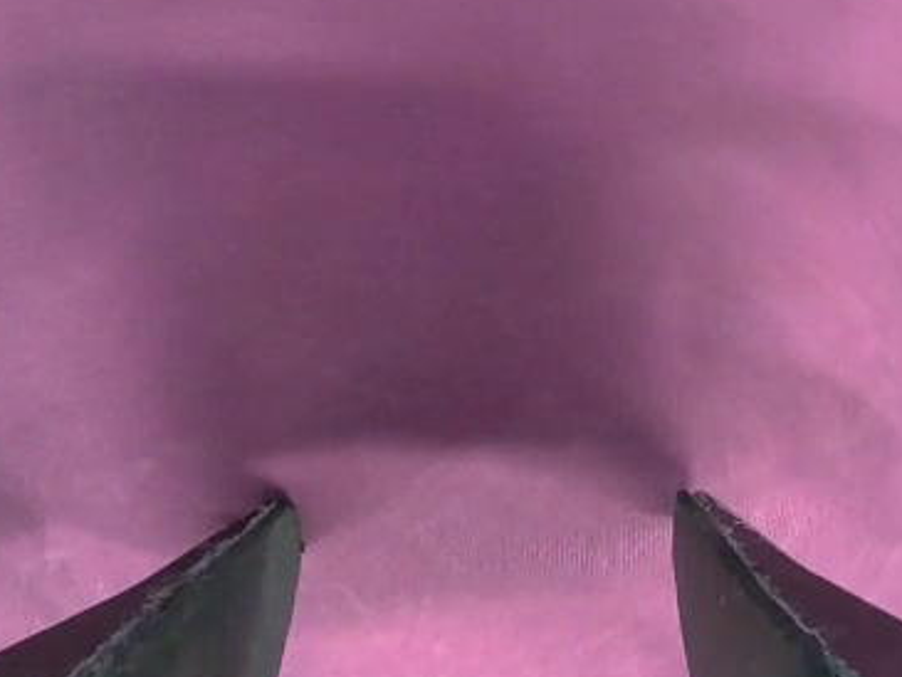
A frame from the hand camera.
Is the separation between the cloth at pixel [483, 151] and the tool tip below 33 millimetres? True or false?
false
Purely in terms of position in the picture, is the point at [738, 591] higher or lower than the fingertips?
lower
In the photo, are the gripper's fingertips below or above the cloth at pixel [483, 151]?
below
